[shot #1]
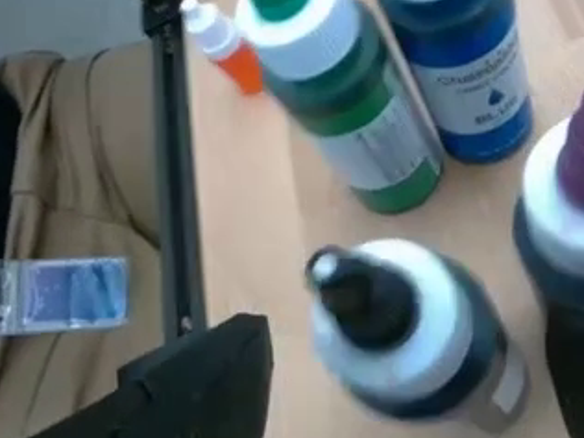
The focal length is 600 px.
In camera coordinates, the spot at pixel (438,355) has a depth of 10.6 cm.
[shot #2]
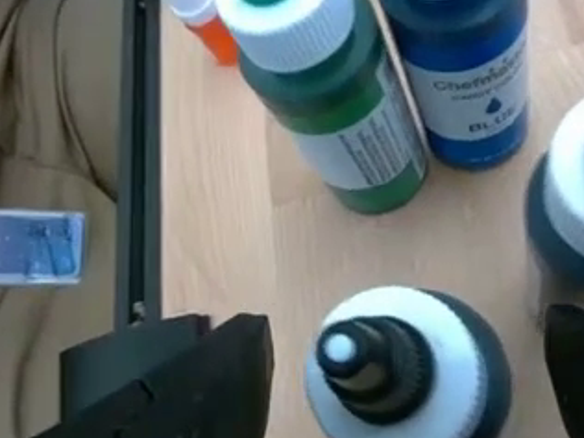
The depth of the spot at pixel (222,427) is 7.8 cm.
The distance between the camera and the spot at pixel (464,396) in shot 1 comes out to 11.6 cm.
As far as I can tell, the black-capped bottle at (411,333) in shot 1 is 10.6 cm from the camera.
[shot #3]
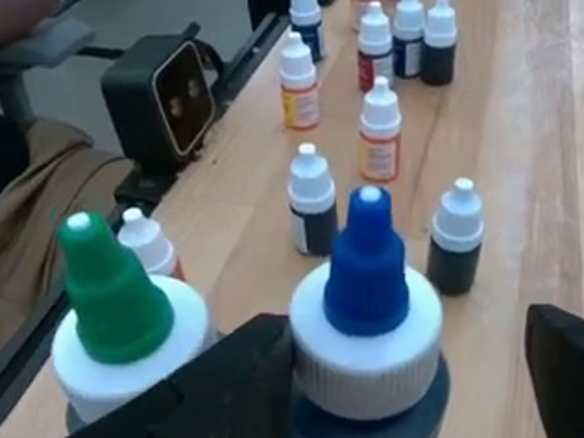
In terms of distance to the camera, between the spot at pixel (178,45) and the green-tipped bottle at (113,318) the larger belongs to the spot at pixel (178,45).
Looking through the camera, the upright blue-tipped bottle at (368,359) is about 9.6 cm away.
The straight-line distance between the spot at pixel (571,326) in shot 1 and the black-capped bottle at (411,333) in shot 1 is 2.8 cm.
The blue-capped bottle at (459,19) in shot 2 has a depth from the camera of 12.9 cm.
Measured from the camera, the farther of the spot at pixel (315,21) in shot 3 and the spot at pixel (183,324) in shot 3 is the spot at pixel (315,21) in shot 3.
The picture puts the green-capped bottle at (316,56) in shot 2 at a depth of 12.9 cm.
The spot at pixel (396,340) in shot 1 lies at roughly 10.6 cm from the camera.
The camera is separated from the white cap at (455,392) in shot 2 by 8.9 cm.
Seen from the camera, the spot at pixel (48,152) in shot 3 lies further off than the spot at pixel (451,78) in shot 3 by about 33.4 cm.
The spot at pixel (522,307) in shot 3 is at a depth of 21.7 cm.
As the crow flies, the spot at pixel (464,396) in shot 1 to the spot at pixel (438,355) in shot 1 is 1.7 cm.
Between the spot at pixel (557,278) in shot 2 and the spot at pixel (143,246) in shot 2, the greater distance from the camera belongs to the spot at pixel (143,246) in shot 2.
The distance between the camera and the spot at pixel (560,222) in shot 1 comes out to 9.6 cm.
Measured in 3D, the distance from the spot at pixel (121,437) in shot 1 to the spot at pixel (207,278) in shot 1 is 17.7 cm.
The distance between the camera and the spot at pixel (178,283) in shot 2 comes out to 22.0 cm.
